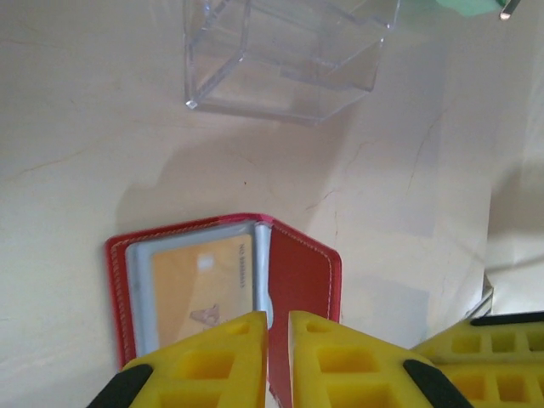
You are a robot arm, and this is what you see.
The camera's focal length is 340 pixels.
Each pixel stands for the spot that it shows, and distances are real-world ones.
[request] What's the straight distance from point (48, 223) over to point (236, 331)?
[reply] around 103 mm
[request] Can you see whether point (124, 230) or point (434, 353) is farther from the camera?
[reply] point (124, 230)
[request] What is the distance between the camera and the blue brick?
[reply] This image doesn't seem to have a blue brick in it.
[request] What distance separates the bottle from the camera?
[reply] There isn't a bottle in this view.
